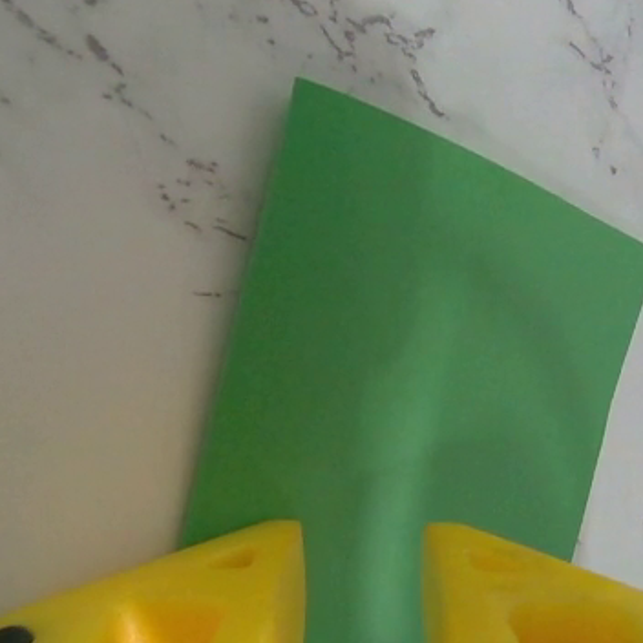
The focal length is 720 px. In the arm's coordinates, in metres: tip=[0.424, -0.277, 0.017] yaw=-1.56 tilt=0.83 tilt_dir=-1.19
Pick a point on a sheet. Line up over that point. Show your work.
Sheet: at (432, 304)
Where the gripper would land: (337, 545)
Gap right in the picture ~ 0.017 m
Gap up in the picture ~ 0.032 m
Picture right, in the arm's axes = (cos(yaw), sin(yaw)) = (cos(-1.56), sin(-1.56)) = (0.011, -1.000)
Picture up, in the arm's axes = (-sin(yaw), cos(yaw)) = (1.000, 0.011)
Move = gap right * picture right + gap up * picture up = 0.017 * (0.011, -1.000) + 0.032 * (1.000, 0.011) = (0.032, -0.017) m
Target = tip + move = (0.424, -0.277) + (0.032, -0.017) = (0.456, -0.294) m
Distance to move = sqrt(0.032**2 + (-0.017)**2) = 0.036 m
Lined up before the move (within 0.02 m)? 0.036 >= 0.02, so no
